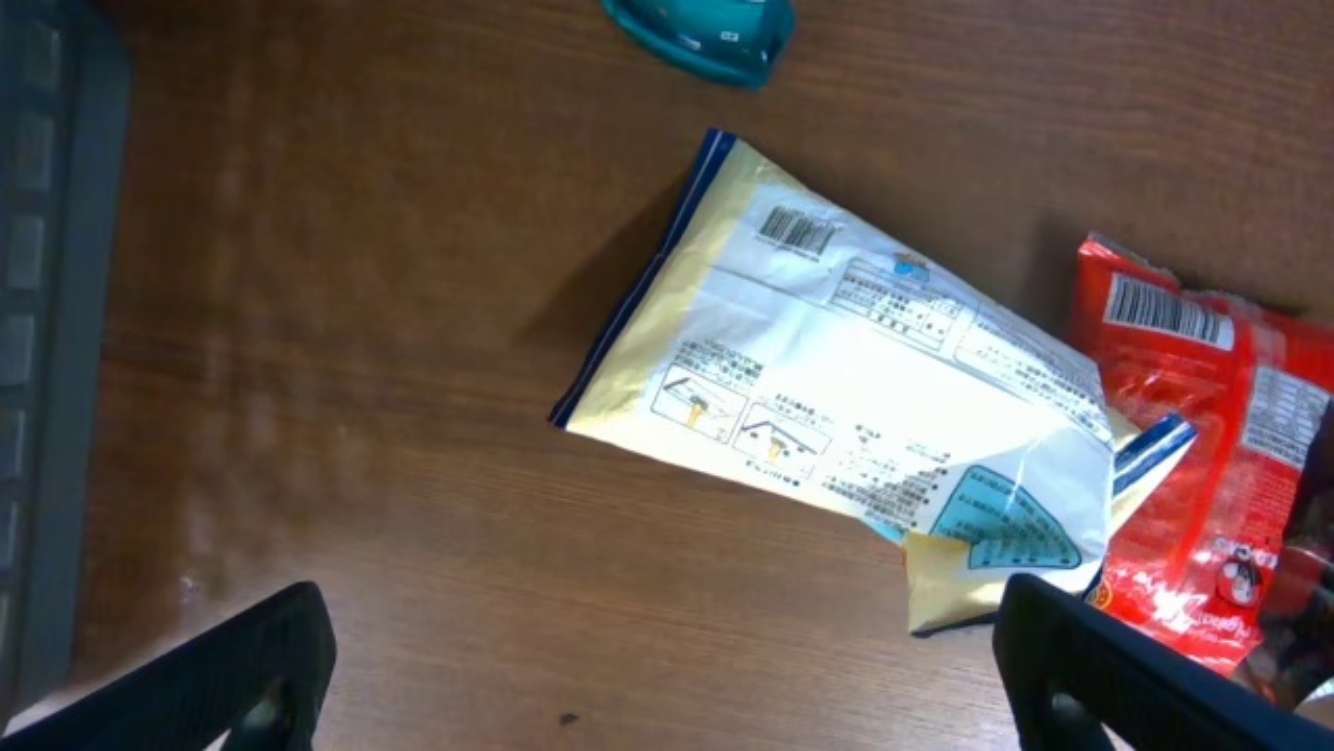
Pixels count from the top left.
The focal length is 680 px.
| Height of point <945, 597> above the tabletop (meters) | 0.062 |
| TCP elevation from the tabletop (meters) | 0.197 |
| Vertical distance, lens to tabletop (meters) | 0.289 |
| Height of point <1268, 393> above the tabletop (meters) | 0.038 |
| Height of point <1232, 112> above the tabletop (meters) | 0.000 |
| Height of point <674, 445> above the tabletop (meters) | 0.042 |
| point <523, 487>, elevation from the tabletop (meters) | 0.000 |
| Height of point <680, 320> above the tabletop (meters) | 0.047 |
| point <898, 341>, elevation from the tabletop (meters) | 0.053 |
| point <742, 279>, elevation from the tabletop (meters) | 0.044 |
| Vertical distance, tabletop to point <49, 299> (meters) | 0.040 |
